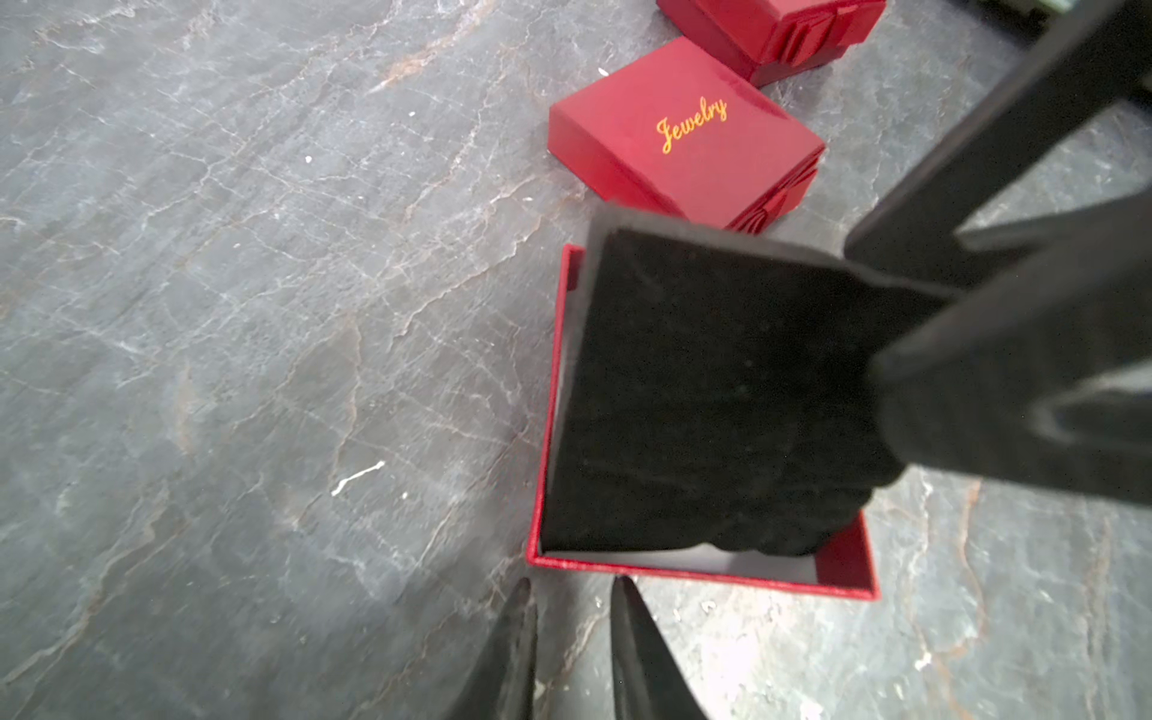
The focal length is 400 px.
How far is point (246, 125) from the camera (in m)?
0.164
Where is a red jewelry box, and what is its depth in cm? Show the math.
Position in the image: (674, 138)
Edges: (597, 81), (777, 217)
Span in the image = sqrt((777 - 597)^2 + (217 - 81)^2) = 226 px
Actual span: about 9.2 cm
Distance = focal length * actual span / span in the image = 400 * 9.2 / 226 = 16.3 cm
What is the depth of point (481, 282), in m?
0.149
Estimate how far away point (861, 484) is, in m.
0.088
